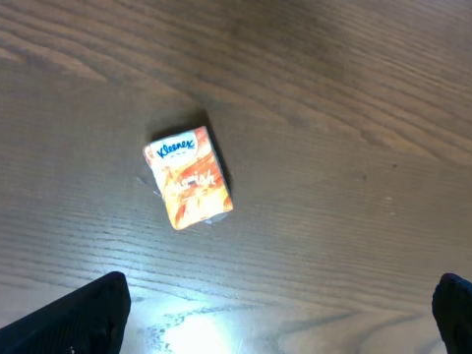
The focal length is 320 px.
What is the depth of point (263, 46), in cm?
29.9
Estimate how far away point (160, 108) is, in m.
0.279
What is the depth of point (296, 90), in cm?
31.1
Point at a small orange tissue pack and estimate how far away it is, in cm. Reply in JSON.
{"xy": [181, 156], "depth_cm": 25.6}
